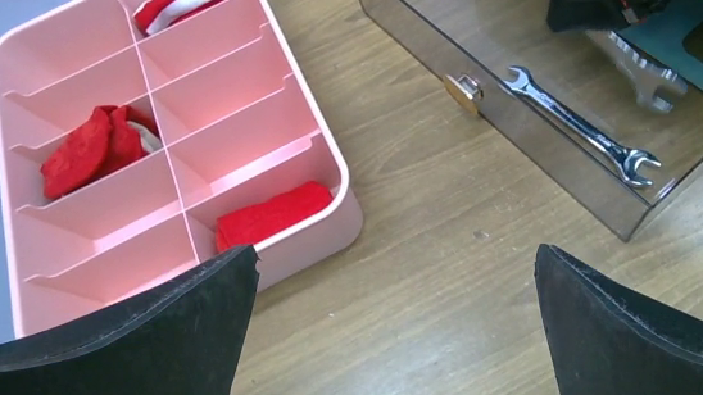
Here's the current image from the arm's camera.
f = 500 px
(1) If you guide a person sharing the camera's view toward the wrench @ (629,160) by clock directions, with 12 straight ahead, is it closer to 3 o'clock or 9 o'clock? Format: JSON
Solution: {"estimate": "3 o'clock"}
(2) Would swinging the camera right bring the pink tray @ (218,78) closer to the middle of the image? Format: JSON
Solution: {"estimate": "no"}
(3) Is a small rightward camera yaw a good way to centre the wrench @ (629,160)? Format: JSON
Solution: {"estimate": "yes"}
